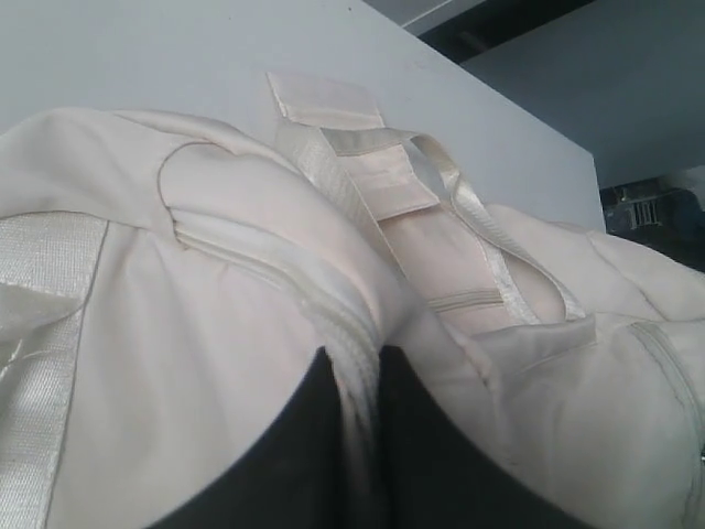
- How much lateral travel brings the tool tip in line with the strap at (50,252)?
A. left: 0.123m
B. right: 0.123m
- A.
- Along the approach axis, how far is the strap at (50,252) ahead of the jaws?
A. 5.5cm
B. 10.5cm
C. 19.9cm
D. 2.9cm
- B.
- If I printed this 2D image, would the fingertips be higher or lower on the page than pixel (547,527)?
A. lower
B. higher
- B.
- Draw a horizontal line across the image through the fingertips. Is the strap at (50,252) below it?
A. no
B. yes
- A.
